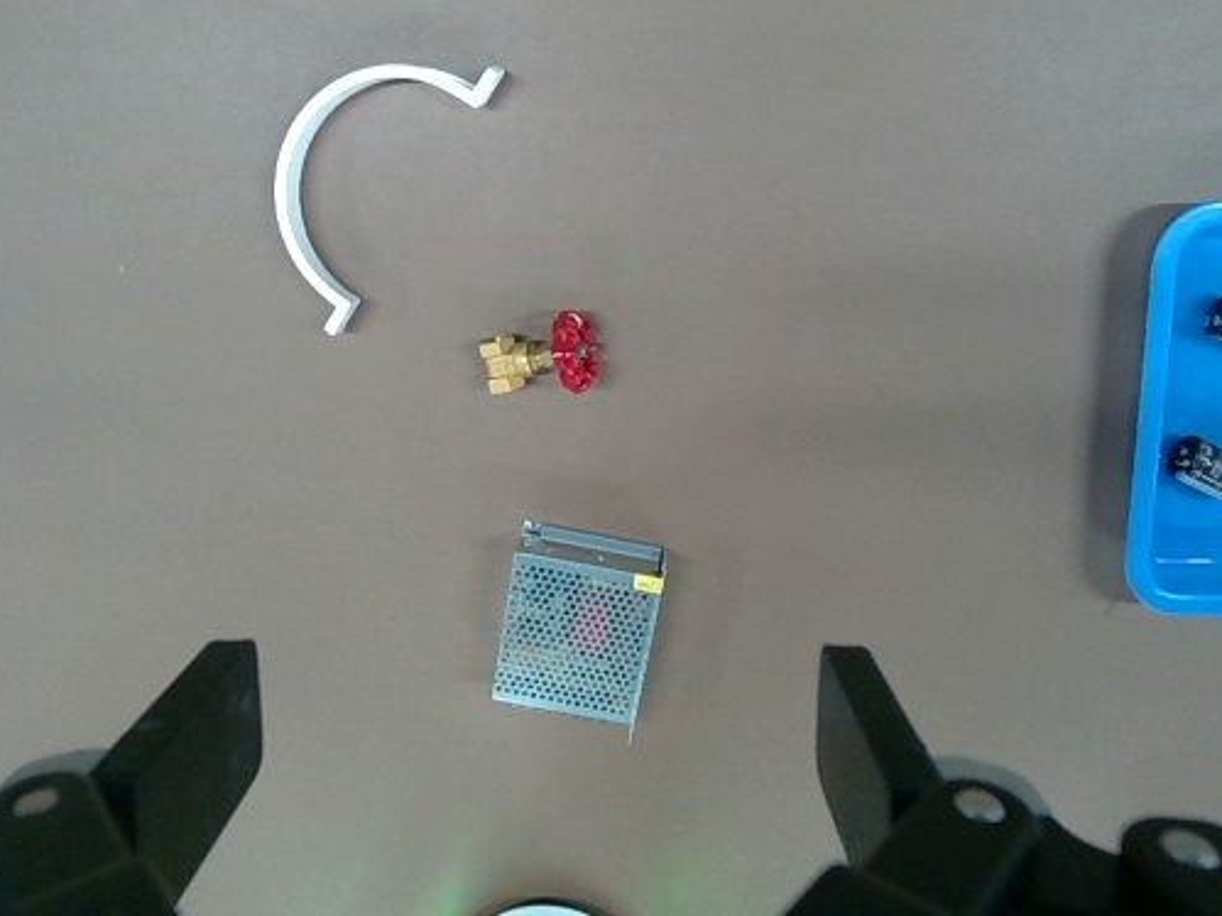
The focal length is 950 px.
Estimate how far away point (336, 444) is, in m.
0.650
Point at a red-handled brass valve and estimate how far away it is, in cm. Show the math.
Position in the image: (517, 358)
Edges: (481, 352), (596, 352)
Apparent span = 596 - 481 = 115 px
Real span ≈ 7.5 cm
Depth = focal length · real span / apparent span = 950 · 7.5 / 115 = 62.0 cm
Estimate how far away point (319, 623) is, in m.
0.676
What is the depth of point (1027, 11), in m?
0.570
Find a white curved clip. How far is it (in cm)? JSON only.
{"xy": [397, 72], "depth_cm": 58.4}
